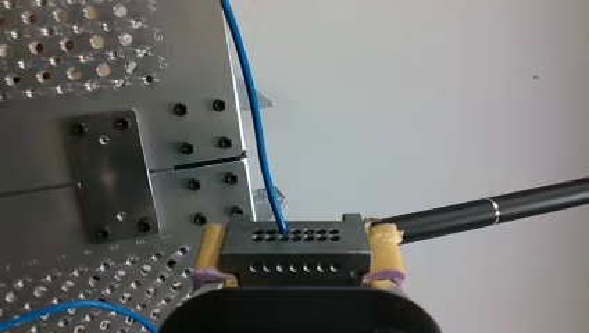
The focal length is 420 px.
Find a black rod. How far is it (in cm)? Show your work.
Location: (486, 208)
Edges: (483, 199), (488, 225)
Apparent span = sqrt((488 - 483)^2 + (225 - 199)^2) = 26 px
Physical span: about 2.8 cm
Depth = focal length * physical span / apparent span = 420 * 2.8 / 26 = 45.2 cm
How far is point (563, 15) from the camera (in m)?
0.42
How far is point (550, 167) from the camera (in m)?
0.46
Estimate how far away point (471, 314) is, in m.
0.47
